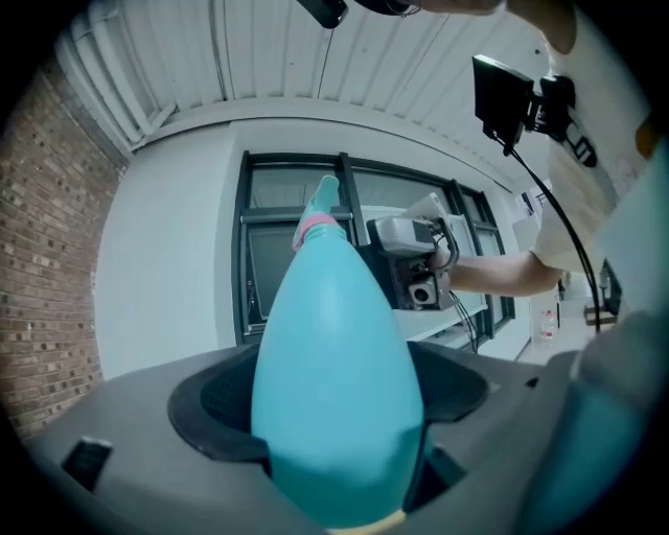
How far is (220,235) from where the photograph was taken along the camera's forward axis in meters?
0.779

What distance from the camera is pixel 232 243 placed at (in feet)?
3.118

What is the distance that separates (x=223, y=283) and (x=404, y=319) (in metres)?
1.372

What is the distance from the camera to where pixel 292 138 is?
1.169 m

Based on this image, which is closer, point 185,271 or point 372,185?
point 185,271

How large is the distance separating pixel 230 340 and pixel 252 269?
562 millimetres

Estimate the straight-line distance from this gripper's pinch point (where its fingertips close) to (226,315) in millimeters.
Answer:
926

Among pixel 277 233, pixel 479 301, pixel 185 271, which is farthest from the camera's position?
pixel 479 301

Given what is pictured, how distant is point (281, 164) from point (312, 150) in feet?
1.079

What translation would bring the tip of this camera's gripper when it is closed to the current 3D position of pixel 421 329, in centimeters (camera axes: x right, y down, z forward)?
(80.6, 51.7, 117.5)

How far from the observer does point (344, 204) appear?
1.359m

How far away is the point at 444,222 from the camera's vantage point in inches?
6.45

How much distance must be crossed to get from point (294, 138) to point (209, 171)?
80.9 cm

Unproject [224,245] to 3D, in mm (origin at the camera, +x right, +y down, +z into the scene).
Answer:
(-657, -137, 839)

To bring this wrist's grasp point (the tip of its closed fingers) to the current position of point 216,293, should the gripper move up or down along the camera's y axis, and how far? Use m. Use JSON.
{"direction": "down", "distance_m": 0.078}

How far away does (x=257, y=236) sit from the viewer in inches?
46.17

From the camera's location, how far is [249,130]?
0.994 metres

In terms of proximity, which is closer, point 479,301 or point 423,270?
point 423,270

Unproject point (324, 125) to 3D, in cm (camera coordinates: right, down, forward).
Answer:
(-7.5, -125.7, 111.7)

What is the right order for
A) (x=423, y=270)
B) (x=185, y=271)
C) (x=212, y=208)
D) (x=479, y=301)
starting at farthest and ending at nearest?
(x=479, y=301) → (x=212, y=208) → (x=185, y=271) → (x=423, y=270)

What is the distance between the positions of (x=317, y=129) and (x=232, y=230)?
1.134 meters

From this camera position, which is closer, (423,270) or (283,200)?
(423,270)

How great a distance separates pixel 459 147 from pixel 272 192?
7.663 ft

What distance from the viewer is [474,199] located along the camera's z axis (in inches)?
83.15

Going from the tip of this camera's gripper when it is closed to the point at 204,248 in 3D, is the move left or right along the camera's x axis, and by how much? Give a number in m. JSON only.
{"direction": "left", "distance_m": 0.685}

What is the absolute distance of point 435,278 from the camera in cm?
16.7

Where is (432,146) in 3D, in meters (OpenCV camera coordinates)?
(1.157, -1.416, 1.395)
